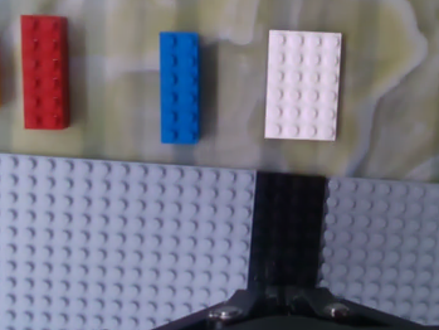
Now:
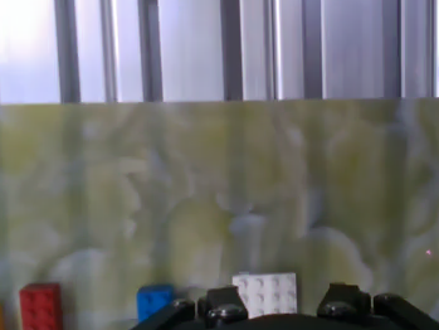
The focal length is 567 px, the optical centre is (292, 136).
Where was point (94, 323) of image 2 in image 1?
[106, 70]
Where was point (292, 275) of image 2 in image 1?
[337, 35]
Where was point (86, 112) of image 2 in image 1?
out of view
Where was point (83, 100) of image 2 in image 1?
out of view
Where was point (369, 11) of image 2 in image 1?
out of view
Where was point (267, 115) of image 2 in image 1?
out of view
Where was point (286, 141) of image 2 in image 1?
out of view
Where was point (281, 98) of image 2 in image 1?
out of view
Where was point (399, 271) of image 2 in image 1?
out of view
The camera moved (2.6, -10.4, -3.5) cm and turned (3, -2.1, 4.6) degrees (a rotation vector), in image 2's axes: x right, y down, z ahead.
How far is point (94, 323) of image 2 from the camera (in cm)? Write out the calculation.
In image 1: (106, 70)
Lens distortion: small
Without the rotation = (106, 70) rotated by (-3, 2.1, -4.6) degrees = (126, 115)
Parallax in y = 115 - 323 = -208 px
Pixels from centre = 115 - 136 = -21 px
Depth = (focal length * move down - pixels from centre * move ahead) / parallax = (567 * (-10.4) - (-21) * (-3.5)) / (-208) = (-5896.8 - 73.5) / (-208) = -5970.3 / (-208) = 28.7 cm
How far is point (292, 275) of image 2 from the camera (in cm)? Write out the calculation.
In image 1: (337, 35)
Lens distortion: small
Without the rotation = (337, 35) rotated by (-3, 2.1, -4.6) degrees = (350, 61)
Parallax in y = 61 - 275 = -214 px
Pixels from centre = 61 - 136 = -75 px
Depth = (focal length * move down - pixels from centre * move ahead) / parallax = (567 * (-10.4) - (-75) * (-3.5)) / (-214) = (-5896.8 - 262.5) / (-214) = -6159.3 / (-214) = 28.8 cm
